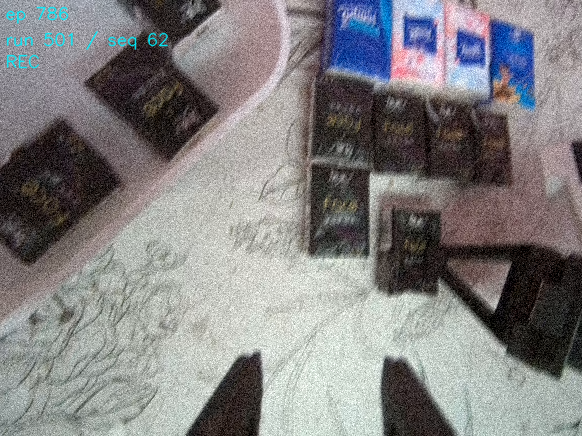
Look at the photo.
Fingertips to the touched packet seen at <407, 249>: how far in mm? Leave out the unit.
181

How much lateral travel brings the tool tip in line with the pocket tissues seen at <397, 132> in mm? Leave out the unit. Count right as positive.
58

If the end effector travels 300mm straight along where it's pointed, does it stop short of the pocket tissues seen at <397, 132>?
No.

